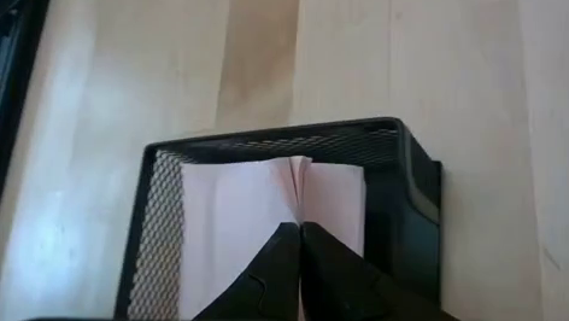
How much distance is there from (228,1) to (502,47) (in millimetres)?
150

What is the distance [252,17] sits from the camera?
0.220 m

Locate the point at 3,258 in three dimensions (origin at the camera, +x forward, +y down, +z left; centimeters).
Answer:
(29.1, 7.9, 22.7)

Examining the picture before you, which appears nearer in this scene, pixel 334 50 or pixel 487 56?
pixel 487 56

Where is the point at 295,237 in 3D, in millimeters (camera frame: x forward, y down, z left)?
(95, 19, -3)

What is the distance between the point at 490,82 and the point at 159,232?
133mm

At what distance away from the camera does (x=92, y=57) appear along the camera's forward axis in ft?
0.986

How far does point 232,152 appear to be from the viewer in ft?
0.437

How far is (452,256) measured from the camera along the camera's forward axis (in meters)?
0.137

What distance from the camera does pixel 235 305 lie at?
61 millimetres

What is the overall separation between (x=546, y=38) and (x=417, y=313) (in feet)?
0.413

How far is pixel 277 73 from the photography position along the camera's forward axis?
200 millimetres

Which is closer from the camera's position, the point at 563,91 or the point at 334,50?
the point at 563,91

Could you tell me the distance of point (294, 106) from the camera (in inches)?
7.42

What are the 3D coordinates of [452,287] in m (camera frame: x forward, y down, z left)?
(0.135, 0.043, -0.056)

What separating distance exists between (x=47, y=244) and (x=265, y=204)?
0.726 feet

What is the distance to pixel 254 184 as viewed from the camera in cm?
12.7

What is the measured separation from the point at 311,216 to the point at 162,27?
0.203 m

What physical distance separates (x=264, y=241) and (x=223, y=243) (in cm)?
1.6

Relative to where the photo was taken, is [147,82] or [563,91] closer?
[563,91]

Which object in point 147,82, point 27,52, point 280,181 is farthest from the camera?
point 27,52

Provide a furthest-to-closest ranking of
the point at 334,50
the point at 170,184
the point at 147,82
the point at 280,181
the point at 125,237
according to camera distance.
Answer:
the point at 147,82
the point at 125,237
the point at 334,50
the point at 170,184
the point at 280,181

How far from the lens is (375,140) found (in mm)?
108
